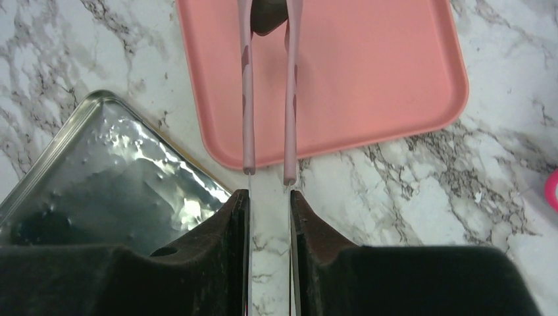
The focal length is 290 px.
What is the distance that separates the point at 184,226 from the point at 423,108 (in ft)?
0.742

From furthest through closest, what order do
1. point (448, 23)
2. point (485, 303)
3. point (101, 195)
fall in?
point (101, 195)
point (448, 23)
point (485, 303)

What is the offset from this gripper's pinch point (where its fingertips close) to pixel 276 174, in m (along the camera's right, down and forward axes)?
(0.002, -0.006, 0.097)

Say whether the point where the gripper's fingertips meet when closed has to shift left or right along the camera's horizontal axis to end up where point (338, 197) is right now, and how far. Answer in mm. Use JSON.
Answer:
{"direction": "right", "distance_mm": 54}

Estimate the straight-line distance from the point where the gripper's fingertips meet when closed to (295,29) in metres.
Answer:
0.088

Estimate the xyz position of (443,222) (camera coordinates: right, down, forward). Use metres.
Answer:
(0.136, 0.053, 0.237)

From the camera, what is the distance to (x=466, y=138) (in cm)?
23.8

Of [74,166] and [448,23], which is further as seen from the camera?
[74,166]

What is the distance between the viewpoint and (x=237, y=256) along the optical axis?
9.5 centimetres

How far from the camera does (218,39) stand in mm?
251

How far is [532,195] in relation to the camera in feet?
0.766

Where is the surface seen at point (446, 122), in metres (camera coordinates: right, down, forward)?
(0.132, -0.029, 0.225)

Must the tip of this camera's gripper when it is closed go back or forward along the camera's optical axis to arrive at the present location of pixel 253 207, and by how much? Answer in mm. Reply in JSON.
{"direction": "forward", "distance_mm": 97}

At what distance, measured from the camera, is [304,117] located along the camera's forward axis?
0.244 metres

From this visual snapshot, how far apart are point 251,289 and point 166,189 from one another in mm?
114

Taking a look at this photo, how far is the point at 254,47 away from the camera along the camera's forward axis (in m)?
0.249

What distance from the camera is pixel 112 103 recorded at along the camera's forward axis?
255 mm

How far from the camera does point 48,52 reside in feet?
0.860

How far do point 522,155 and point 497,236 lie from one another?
0.071 m

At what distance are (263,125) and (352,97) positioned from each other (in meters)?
0.079

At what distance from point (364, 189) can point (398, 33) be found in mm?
136

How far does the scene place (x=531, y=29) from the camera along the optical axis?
23.8 centimetres

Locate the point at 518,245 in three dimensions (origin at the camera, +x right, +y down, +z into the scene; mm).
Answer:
(196, 71, 233)

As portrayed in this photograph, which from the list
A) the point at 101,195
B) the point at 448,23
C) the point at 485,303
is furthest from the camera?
the point at 101,195

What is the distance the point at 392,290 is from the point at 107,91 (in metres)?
0.282

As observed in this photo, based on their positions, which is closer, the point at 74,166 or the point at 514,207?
the point at 514,207

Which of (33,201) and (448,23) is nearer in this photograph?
(448,23)
